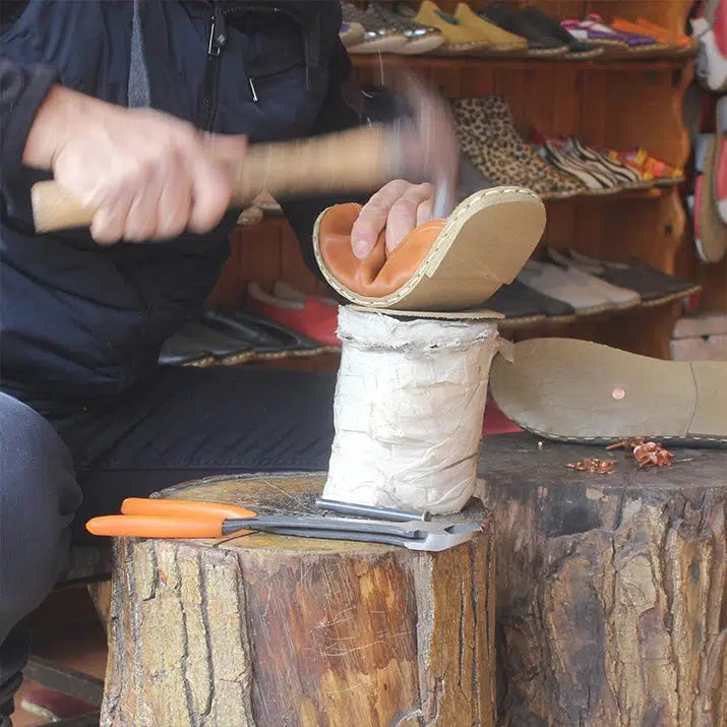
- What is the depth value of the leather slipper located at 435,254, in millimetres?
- 1121 mm
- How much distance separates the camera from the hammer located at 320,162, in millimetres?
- 1176 mm
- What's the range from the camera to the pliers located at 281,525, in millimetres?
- 1144 mm
